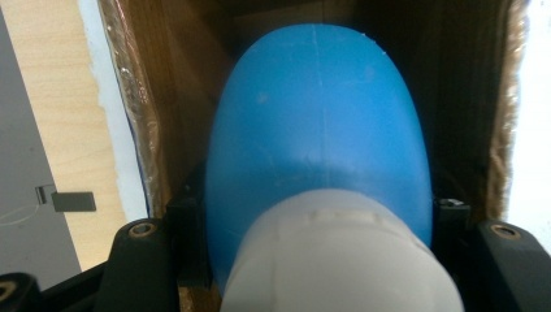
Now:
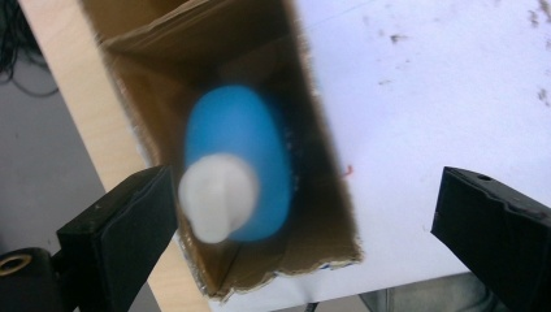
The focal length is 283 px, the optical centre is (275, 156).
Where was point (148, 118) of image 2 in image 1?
[149, 58]
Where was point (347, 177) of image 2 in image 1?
hidden
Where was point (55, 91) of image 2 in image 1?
out of view
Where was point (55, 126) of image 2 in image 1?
out of view
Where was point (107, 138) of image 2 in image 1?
[57, 75]
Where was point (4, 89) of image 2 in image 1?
out of view
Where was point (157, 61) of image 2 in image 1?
out of view
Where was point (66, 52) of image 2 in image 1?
out of view
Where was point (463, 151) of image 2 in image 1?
hidden
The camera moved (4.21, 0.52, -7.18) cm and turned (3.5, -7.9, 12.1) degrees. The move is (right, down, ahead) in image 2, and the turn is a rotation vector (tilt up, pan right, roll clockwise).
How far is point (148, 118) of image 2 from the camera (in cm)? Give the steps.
Same point in image 1: (149, 58)
Lens distortion: small
With the camera's turn undone = (149, 58) rotated by (-3.5, 7.9, -12.1) degrees = (180, 104)
Shift in x = 180 - 148 = 32 px
Pixels from centre = 180 - 275 = -95 px
Depth = (focal length × move right - pixels from centre × move ahead) / shift = (283 × 4.21 - (-95) × (-7.18)) / 32 = (1191.43 - 682.1) / 32 = 509.33 / 32 = 15.9 cm
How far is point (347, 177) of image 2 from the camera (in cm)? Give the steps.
Same point in image 1: hidden, so can't triangulate
Estimated depth ≈ 30.1 cm
